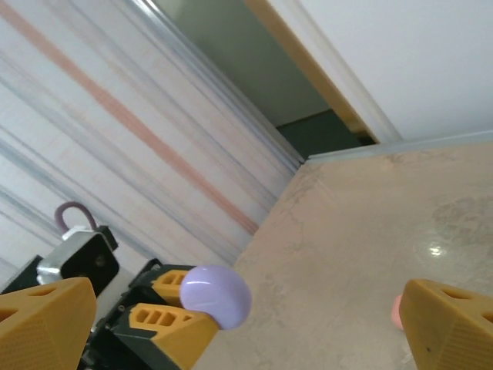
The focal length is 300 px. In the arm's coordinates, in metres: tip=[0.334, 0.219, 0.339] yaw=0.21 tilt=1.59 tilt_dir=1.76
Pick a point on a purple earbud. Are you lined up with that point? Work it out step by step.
Purple earbud: pixel (214, 290)
Where the gripper would land, going straight down: below the picture
Error right in the picture: about -0.063 m
Error up in the picture: about 0.073 m
Picture right, in the arm's axes = (cos(yaw), sin(yaw)) = (cos(0.21), sin(0.21)) = (0.978, 0.208)
Picture up, in the arm's axes = (-sin(yaw), cos(yaw)) = (-0.208, 0.978)
Move = error right * picture right + error up * picture up = -0.063 * (0.978, 0.208) + 0.073 * (-0.208, 0.978) = (-0.077, 0.058) m
Goal = tip + move = (0.334, 0.219) + (-0.077, 0.058) = (0.257, 0.277) m
Length of the move = sqrt((-0.077)^2 + 0.058^2) = 0.096 m
Lined up (within 0.02 m)? 0.096 >= 0.02, so no
